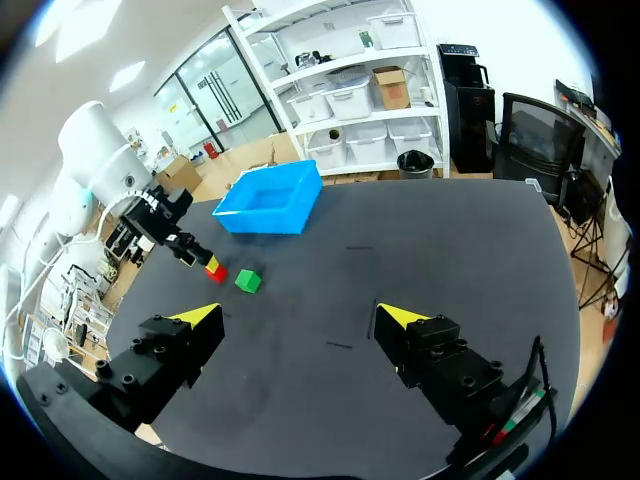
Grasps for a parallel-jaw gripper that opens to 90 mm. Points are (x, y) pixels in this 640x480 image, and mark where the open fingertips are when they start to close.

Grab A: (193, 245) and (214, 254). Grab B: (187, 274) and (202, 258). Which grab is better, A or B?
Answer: A

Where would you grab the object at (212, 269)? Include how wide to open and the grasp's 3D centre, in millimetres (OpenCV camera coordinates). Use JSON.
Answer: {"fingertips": [[196, 262], [212, 247]], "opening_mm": 41, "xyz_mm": [-182, 38, 339]}

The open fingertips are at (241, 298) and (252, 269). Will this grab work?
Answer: Yes

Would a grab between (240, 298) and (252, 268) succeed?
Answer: Yes

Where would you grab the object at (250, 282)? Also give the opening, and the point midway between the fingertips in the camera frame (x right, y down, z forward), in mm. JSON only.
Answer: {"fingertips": [[243, 298], [257, 269]], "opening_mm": 63, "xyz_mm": [-105, 92, 368]}

